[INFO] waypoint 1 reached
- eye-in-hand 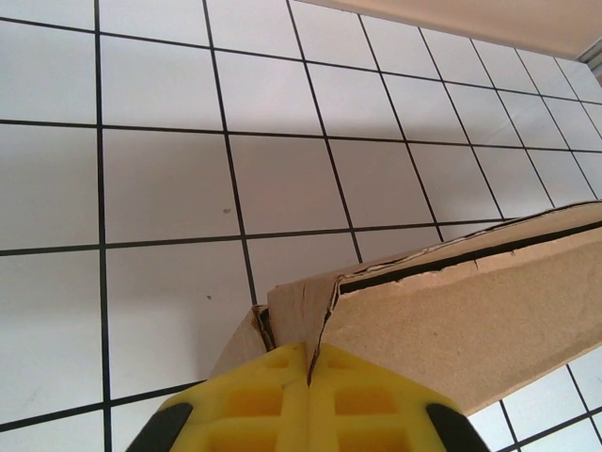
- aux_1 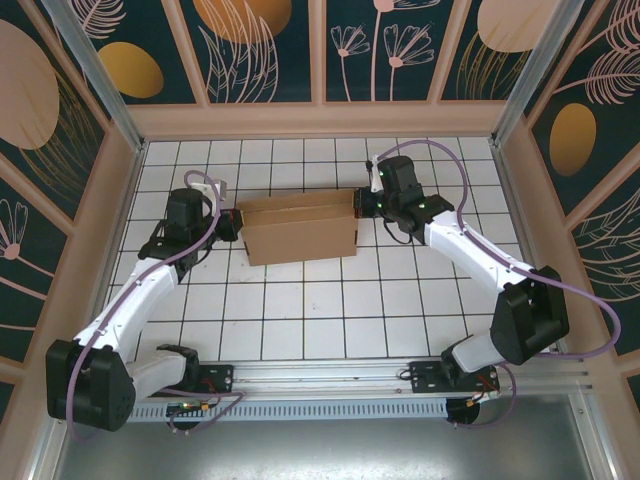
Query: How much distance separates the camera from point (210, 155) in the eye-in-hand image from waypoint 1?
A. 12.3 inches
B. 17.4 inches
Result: A.
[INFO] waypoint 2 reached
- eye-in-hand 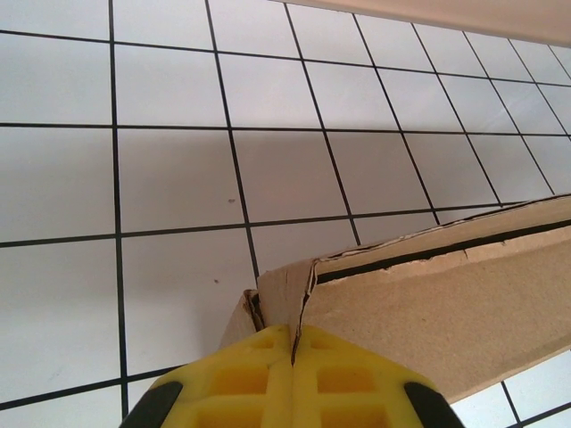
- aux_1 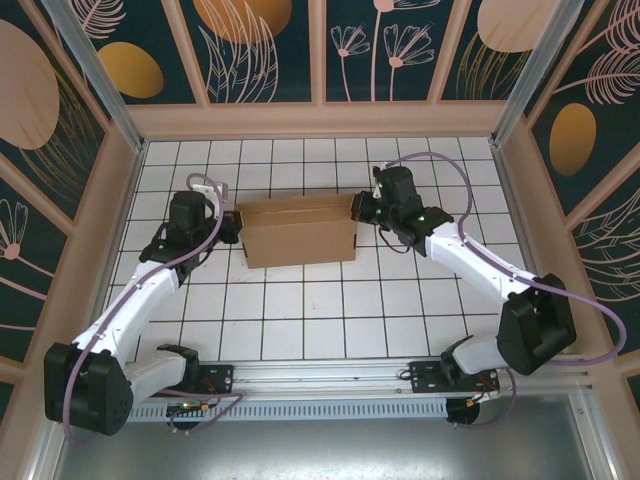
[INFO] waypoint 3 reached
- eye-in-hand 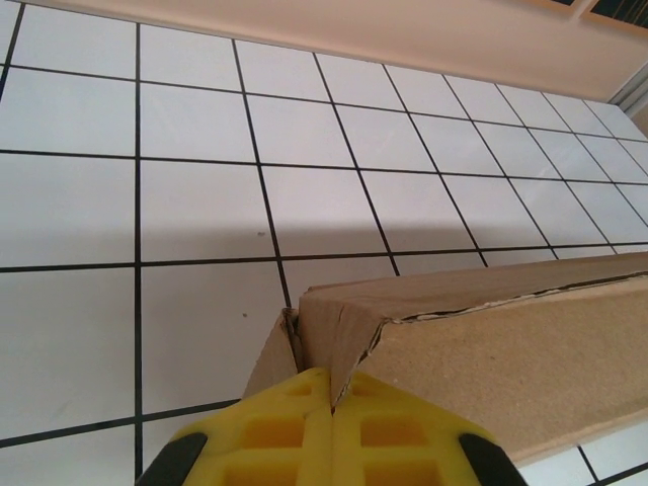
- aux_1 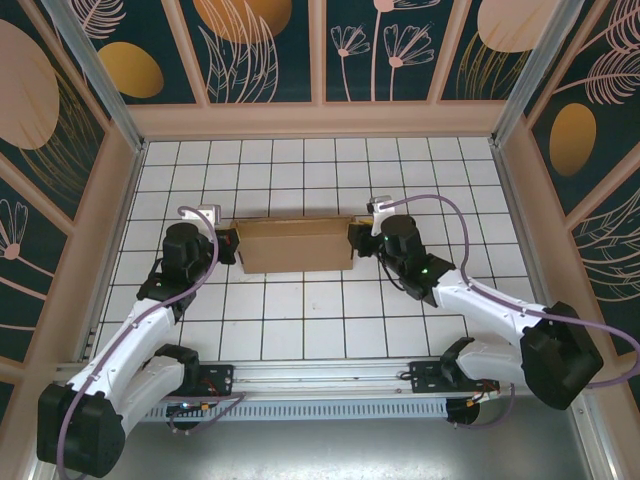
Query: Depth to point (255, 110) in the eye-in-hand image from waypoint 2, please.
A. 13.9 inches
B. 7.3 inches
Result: A.
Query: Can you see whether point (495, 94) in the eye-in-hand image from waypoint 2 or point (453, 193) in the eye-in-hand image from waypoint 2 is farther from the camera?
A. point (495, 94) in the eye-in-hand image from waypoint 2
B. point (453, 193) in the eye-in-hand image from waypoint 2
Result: A.
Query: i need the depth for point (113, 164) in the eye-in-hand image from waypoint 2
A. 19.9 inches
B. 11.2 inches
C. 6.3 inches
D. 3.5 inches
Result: B.
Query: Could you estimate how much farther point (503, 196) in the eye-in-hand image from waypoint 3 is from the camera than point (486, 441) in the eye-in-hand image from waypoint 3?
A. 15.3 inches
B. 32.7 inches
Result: A.
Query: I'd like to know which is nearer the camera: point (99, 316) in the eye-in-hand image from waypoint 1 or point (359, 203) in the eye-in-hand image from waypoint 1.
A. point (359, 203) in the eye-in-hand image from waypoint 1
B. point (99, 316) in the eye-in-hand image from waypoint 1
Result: B.
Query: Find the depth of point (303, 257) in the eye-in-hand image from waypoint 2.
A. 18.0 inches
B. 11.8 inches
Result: B.
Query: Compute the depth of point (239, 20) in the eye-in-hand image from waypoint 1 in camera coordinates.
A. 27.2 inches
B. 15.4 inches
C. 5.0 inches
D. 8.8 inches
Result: B.
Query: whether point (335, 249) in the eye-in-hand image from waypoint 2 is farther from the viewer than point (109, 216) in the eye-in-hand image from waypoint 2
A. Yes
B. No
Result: A.
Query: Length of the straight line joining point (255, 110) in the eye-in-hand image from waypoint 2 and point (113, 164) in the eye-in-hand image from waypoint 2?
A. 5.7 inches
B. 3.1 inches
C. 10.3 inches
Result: A.
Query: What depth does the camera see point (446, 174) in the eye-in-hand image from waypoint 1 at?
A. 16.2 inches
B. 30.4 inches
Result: A.
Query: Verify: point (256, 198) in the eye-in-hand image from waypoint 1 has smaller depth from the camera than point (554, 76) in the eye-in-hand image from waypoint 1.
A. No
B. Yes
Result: B.
